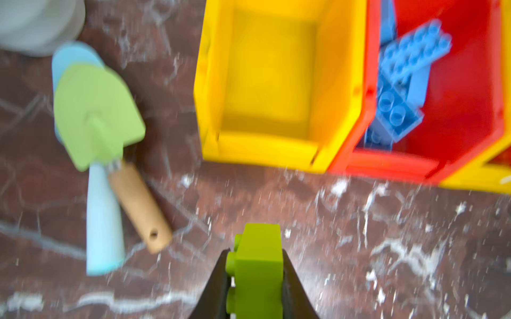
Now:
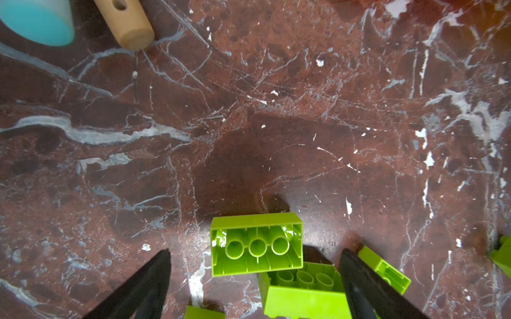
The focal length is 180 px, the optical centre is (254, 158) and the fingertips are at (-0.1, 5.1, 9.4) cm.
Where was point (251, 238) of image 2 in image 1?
out of view
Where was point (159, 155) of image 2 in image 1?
[173, 316]
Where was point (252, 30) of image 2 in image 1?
[238, 219]
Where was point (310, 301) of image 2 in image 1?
out of view
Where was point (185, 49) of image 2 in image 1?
[193, 237]
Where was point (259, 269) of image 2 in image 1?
out of view
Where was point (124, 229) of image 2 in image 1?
out of view
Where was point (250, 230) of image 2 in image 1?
out of view
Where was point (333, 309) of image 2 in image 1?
out of view
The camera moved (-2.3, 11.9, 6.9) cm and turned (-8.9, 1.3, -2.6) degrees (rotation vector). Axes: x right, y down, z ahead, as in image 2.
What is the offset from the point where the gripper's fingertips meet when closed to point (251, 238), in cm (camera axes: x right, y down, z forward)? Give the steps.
Same point in image 1: out of view, so can't triangulate
Depth by eye ~ 12.4 cm
Right of the camera ~ -0.2 cm
Down from the camera ~ 5.1 cm
Offset = (right, down, depth) - fingertips = (-0.2, 5.1, 12.4) - (-0.1, 5.1, 9.4) = (-0.1, 0.0, 3.0) cm
Between the fingers? no
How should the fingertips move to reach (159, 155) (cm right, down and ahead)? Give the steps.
Same point in image 1: (173, 316)
Lens distortion: small, but non-square pixels can throw off triangulation
Depth by eye ~ 13.4 cm
Right of the camera = (x - centre x) * depth / focal length = (159 - 254) * 13.4 / 180 = -7.1 cm
Down from the camera = (y - centre y) * depth / focal length = (155 - 158) * 13.4 / 180 = -0.2 cm
Offset = (right, down, depth) - fingertips = (-7.1, -0.2, 13.4) - (-0.1, 5.1, 9.4) = (-7.0, -5.3, 4.0) cm
Between the fingers? no
